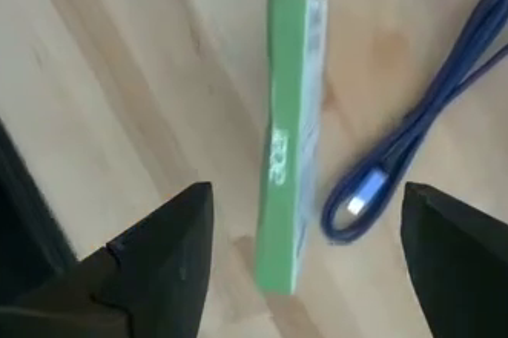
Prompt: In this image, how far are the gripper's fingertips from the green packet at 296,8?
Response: 0.08m.

